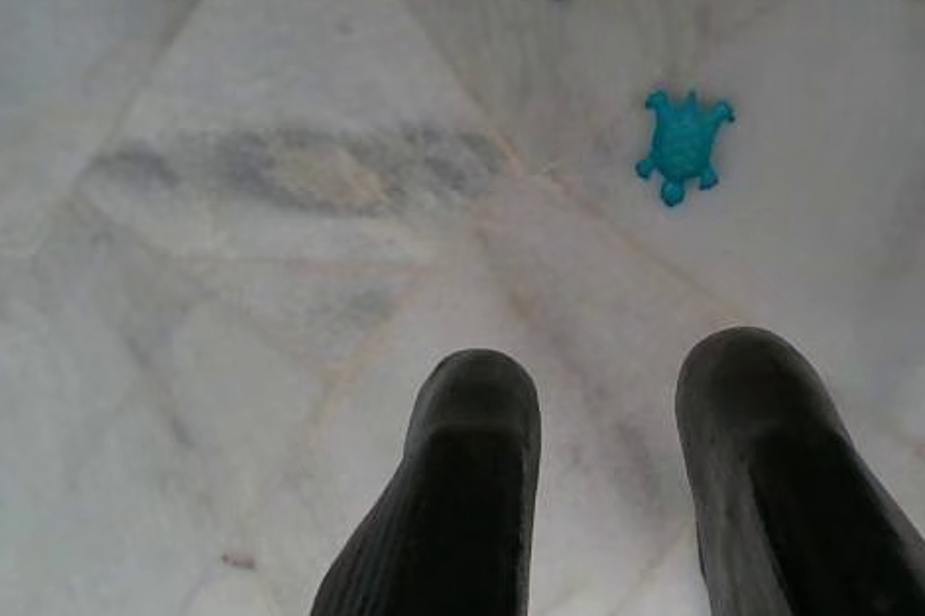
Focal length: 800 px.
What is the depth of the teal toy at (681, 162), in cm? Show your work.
True size: about 9.3 cm
Opposite edges: (675, 204), (692, 91)
Apparent size = sqrt((692 - 675)^2 + (204 - 91)^2) = 114 px
Depth = focal length * true size / apparent size = 800 * 9.3 / 114 = 65.3 cm
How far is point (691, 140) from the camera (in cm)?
65.1
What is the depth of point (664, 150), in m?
0.66
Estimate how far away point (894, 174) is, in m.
0.65
